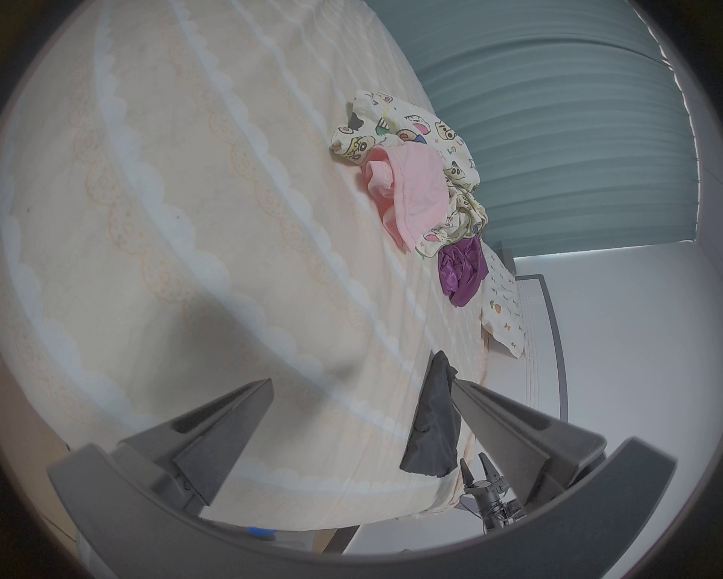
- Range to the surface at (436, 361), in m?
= 0.291
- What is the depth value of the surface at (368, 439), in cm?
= 17.0
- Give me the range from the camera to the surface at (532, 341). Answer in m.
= 0.857
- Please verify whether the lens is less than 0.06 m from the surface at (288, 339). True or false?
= false
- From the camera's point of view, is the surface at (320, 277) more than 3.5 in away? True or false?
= true
